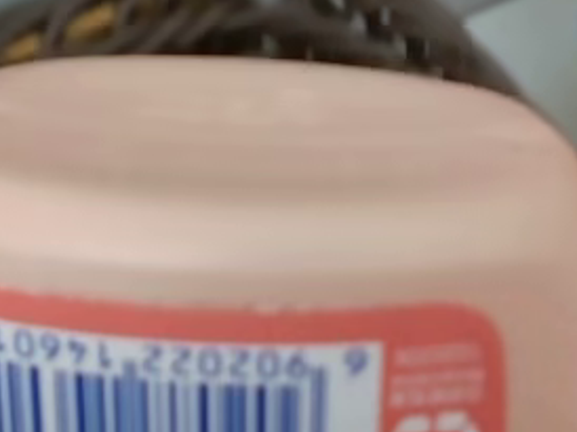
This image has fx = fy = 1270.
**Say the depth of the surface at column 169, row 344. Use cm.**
7.6 cm

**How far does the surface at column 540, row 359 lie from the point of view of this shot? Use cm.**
8.0 cm

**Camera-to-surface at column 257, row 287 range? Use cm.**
7.5 cm

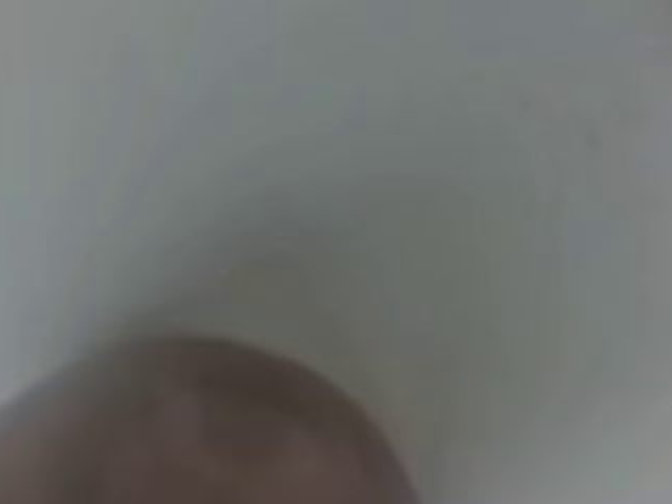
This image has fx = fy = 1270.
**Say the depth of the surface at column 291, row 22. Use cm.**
18.3 cm

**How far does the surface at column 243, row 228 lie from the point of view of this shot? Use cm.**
18.8 cm

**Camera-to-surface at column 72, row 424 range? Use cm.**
19.5 cm

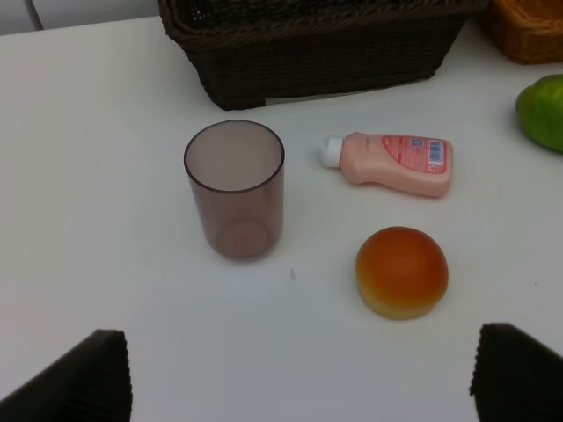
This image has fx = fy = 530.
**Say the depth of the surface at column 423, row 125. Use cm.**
52.1 cm

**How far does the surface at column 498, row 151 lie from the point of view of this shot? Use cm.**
50.0 cm

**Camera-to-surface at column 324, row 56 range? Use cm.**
48.9 cm

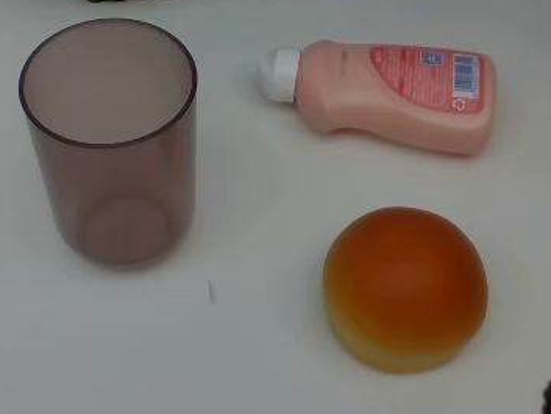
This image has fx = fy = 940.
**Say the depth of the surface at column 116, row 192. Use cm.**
36.3 cm

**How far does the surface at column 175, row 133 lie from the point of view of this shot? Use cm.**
35.2 cm

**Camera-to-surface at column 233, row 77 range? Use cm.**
49.8 cm

